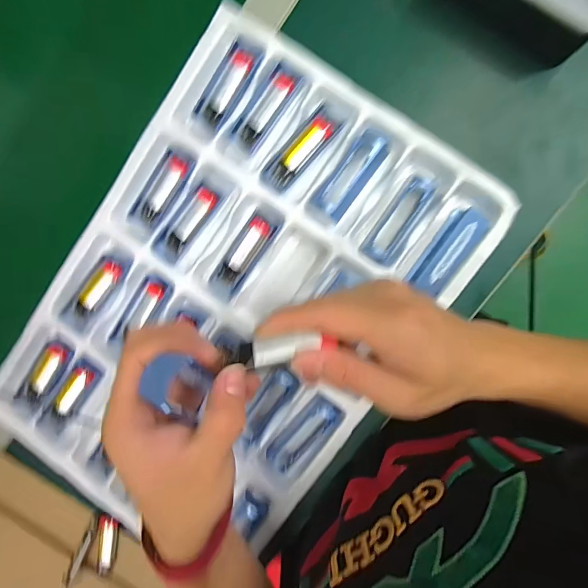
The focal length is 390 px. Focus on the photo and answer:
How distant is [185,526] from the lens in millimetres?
213

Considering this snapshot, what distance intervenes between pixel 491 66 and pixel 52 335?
0.485m

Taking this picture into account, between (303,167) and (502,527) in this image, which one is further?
(303,167)

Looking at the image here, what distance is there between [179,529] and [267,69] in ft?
1.144

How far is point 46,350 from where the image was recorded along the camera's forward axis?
15.02 inches

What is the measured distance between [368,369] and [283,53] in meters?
0.277

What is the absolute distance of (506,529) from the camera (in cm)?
20.8

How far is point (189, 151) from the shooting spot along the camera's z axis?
0.349 meters

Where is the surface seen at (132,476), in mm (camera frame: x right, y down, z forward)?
(-85, 95, 203)

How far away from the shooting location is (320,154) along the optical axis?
0.342m

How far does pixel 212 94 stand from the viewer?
341 millimetres

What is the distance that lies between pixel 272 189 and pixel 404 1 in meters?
0.203

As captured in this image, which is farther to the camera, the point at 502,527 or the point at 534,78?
the point at 534,78

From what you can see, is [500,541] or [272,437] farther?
[272,437]

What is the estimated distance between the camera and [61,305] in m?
0.378

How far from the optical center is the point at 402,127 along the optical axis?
327mm

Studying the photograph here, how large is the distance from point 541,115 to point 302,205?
217 mm

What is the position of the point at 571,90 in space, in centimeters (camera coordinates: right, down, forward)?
(23.4, -17.2, 32.8)

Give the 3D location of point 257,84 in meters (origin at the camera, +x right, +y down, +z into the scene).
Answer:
(-0.033, -0.186, 0.338)

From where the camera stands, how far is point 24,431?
0.391 m

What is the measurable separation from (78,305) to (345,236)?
268mm
